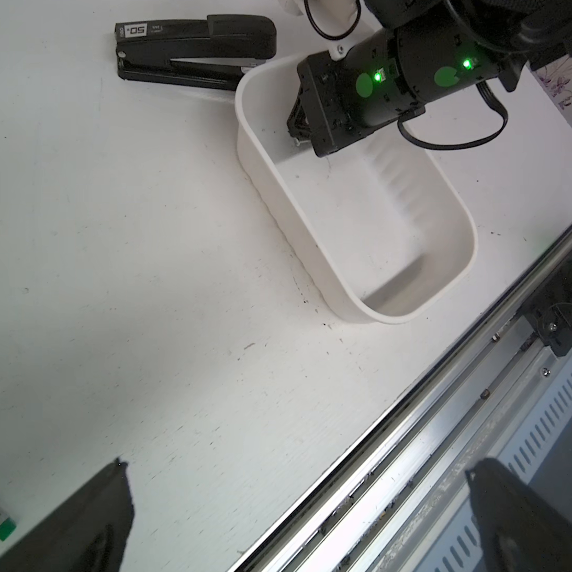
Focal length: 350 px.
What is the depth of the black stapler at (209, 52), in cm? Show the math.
Actual size ≈ 14.6 cm
Opposite edges: (116, 52), (275, 52)
Size in the image = 275 - 116 = 159 px
Distance = focal length * actual size / size in the image = 350 * 14.6 / 159 = 32.1 cm
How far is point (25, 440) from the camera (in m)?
0.237
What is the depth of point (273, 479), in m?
0.280
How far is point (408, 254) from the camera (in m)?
0.379
